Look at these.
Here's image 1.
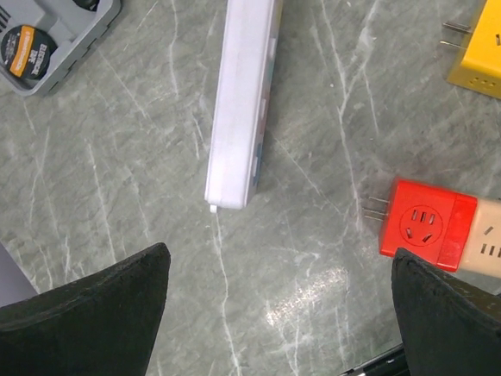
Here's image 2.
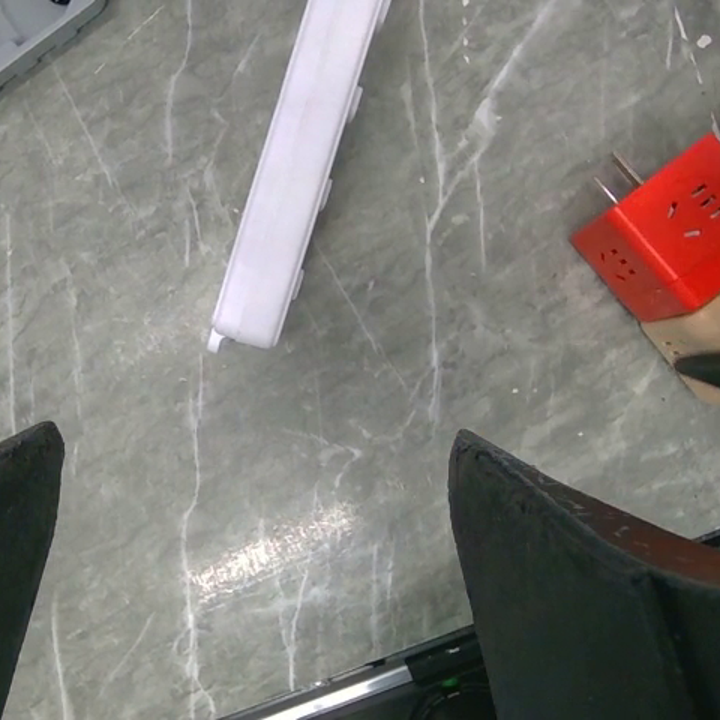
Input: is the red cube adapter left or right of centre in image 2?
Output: Right.
